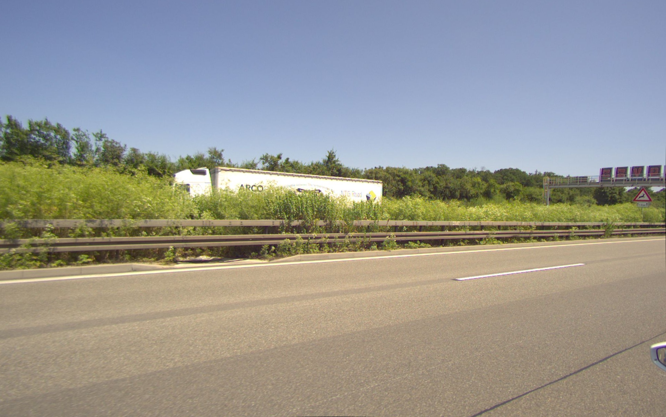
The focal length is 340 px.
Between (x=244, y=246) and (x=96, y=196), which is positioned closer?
(x=96, y=196)

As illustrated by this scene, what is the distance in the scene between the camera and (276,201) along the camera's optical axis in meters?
11.0

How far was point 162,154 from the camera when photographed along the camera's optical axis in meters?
33.0

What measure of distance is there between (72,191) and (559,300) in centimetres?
1093

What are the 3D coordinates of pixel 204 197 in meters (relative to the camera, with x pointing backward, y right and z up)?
(-10.79, -4.15, 0.39)

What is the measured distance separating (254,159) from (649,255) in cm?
3355

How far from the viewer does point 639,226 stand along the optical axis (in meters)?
25.7

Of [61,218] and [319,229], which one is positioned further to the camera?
[319,229]

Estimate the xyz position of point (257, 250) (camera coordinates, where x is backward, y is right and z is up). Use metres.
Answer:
(-10.59, -2.42, -1.17)

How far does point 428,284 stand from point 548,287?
238cm

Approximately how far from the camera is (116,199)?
881cm

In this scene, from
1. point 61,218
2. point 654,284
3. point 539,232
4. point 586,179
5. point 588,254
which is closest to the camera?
point 654,284

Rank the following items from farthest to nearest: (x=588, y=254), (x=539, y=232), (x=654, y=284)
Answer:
(x=539, y=232) → (x=588, y=254) → (x=654, y=284)

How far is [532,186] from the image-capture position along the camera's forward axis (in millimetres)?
69492

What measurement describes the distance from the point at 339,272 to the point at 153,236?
195 inches

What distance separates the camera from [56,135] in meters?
29.3

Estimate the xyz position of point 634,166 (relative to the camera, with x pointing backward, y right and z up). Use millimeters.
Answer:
(-51309, 44890, 6466)

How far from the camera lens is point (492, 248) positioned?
14.3 metres

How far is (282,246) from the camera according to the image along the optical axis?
35.6 feet

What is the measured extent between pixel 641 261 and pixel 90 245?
1595 centimetres

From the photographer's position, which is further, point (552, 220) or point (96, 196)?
point (552, 220)

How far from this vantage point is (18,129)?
2697cm

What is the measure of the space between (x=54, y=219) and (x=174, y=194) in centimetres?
304
